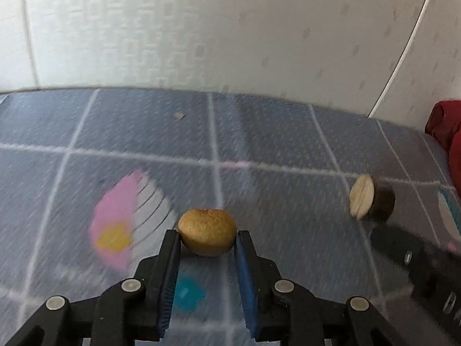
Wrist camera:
the small round yellow fruit grasp width: 2.7 cm
the small round yellow fruit camera depth: 11.4 cm
